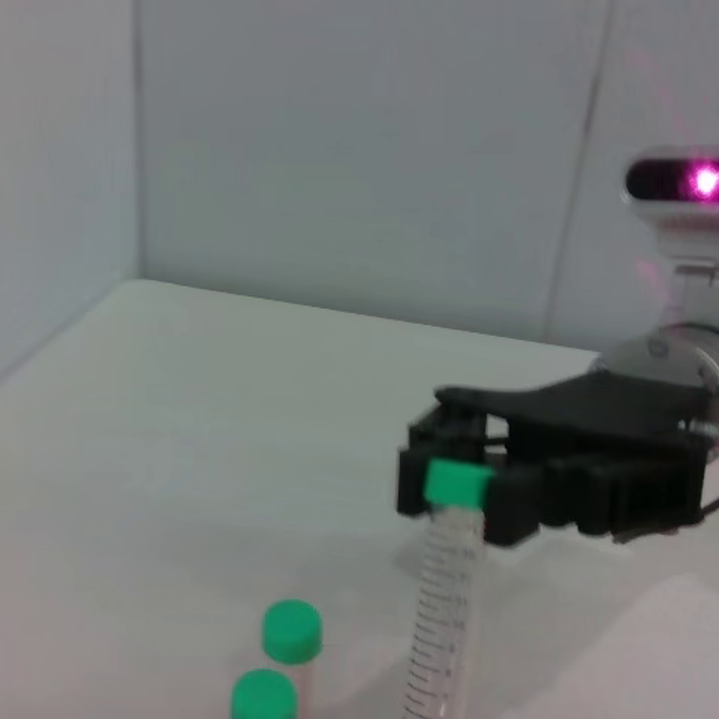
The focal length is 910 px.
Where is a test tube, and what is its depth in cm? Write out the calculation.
Position in the image: (264, 695)
Endpoints: (232, 693), (294, 693)
Size in the image = 294 - 232 = 62 px
Real size ≈ 1.9 cm
Depth = focal length · real size / size in the image = 910 · 1.9 / 62 = 27.9 cm
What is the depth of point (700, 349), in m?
0.38
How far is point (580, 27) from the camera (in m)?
0.68
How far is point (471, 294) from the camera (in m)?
0.79
